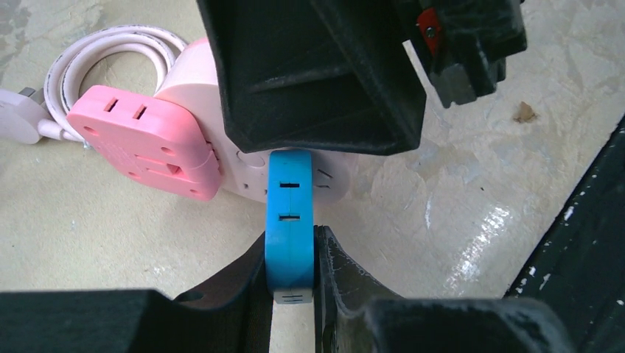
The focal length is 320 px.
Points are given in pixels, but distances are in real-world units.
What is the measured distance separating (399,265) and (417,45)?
0.481ft

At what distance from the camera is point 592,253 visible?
0.18m

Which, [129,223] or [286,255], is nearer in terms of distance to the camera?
[286,255]

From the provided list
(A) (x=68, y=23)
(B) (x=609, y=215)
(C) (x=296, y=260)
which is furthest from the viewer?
(A) (x=68, y=23)

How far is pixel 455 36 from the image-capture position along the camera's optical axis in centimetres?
5.4

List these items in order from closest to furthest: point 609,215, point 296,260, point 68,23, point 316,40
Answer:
point 316,40
point 296,260
point 609,215
point 68,23

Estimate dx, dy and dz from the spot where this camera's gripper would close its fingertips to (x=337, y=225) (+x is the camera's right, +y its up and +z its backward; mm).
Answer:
(20, -5, -51)

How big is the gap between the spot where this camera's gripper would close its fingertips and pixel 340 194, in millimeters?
26

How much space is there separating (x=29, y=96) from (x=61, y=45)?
0.157ft

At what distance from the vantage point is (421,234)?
0.638ft

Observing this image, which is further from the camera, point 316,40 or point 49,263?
point 49,263

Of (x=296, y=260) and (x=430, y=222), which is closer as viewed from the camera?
(x=296, y=260)

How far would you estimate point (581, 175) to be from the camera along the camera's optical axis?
0.646 ft

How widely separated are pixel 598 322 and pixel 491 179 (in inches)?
3.70

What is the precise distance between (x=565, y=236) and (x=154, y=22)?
0.33m

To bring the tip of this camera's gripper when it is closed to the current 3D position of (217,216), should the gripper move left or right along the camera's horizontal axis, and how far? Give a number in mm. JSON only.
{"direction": "left", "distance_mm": 57}

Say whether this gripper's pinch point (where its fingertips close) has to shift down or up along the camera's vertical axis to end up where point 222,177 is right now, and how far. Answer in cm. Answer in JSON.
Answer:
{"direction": "up", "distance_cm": 2.5}

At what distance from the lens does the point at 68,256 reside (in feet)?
0.67

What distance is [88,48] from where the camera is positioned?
0.23 meters

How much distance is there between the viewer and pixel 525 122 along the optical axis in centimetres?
20.8

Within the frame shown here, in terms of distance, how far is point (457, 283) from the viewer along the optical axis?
0.19m

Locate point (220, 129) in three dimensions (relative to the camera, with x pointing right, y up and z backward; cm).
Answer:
(-3.9, 2.1, -12.9)

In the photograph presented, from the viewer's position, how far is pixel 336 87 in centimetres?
8.5

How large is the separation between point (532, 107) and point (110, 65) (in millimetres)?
307

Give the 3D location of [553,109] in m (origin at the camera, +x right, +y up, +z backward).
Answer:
(0.157, 0.047, -0.209)

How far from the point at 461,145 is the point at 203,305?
191mm

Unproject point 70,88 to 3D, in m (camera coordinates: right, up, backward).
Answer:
(-0.177, 0.065, -0.224)
